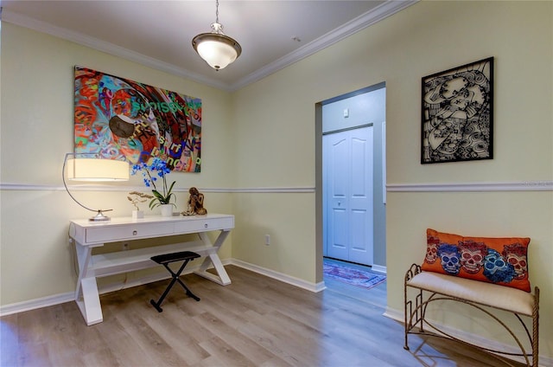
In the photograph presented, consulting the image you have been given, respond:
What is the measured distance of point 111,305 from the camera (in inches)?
97.4

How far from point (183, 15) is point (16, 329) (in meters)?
2.88

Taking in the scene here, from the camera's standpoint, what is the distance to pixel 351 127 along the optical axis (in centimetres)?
402

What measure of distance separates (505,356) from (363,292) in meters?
1.25

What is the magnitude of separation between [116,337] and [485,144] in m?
2.92

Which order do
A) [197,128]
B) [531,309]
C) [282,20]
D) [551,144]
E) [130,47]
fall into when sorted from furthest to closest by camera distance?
[197,128]
[130,47]
[282,20]
[551,144]
[531,309]

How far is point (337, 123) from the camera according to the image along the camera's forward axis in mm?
4207

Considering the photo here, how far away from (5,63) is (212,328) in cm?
290

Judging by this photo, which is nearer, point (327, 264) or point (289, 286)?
point (289, 286)

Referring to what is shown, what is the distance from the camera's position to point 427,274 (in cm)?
181

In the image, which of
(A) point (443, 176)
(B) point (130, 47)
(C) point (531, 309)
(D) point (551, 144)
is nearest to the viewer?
(C) point (531, 309)

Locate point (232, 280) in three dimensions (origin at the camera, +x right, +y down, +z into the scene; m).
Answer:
(-0.53, 1.15, 3.22)

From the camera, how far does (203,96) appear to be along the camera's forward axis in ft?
12.2

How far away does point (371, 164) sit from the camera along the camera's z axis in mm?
3799

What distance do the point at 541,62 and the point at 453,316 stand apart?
175 centimetres

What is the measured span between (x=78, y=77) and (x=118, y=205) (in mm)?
1349

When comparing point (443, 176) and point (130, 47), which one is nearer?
point (443, 176)

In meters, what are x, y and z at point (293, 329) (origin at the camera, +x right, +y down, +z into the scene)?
(0.13, 1.11, 2.06)

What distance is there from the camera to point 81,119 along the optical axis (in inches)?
106

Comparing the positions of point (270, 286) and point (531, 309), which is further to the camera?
point (270, 286)

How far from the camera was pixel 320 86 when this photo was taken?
9.46 ft

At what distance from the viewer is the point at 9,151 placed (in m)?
2.37

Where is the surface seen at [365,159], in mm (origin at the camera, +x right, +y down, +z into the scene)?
(1280, -343, 3889)
